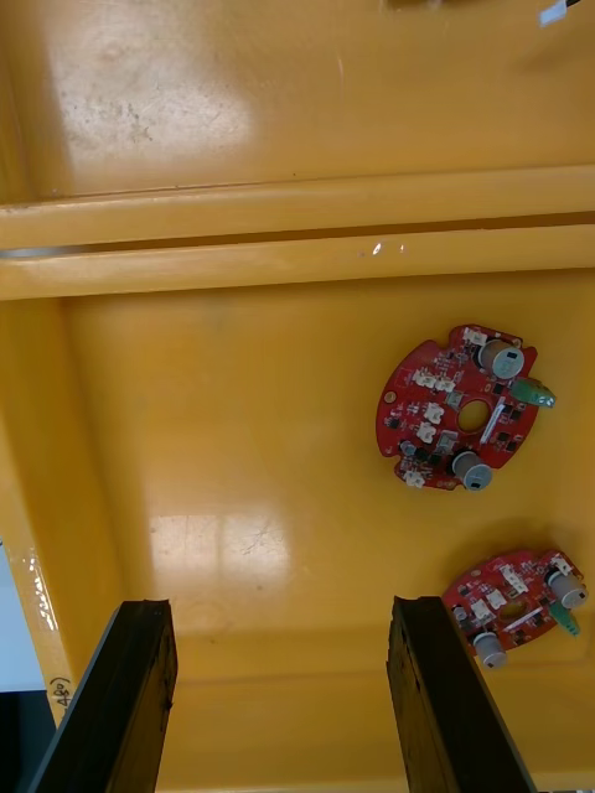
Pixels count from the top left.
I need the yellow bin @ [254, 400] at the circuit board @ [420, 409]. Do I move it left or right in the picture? right
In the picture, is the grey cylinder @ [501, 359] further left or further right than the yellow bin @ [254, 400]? right
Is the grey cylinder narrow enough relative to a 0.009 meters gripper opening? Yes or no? no
